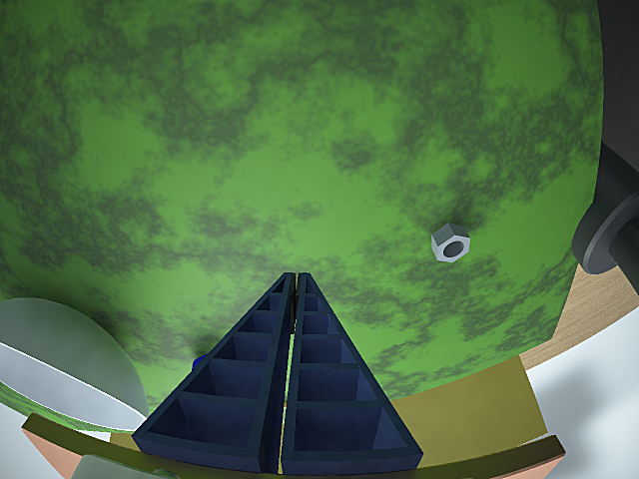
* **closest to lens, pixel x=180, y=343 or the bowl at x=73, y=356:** The bowl at x=73, y=356
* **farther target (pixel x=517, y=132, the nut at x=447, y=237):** The nut at x=447, y=237
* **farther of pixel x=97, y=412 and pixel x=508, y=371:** Pixel x=508, y=371
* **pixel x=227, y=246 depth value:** 16.0 cm
